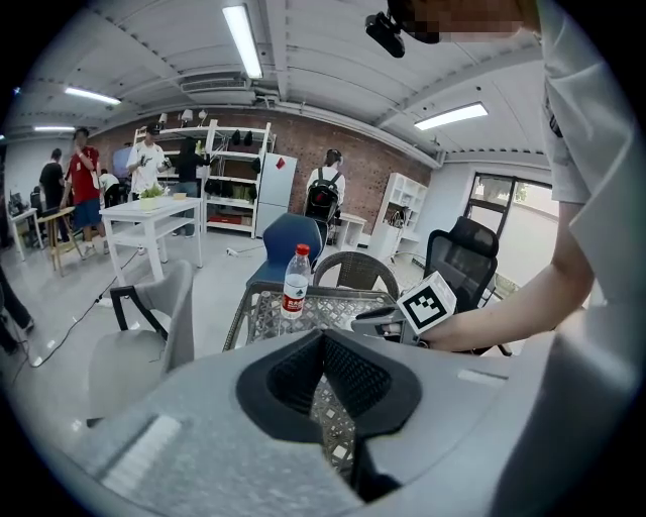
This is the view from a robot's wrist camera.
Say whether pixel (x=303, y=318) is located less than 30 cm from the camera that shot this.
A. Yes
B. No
B
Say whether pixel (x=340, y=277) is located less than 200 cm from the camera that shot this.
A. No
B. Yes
B
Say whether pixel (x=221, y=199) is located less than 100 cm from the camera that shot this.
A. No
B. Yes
A
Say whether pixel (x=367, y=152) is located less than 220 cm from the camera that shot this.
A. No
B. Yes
A
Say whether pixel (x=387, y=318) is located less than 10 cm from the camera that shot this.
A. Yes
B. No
B
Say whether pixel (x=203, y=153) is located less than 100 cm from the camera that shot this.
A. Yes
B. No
B
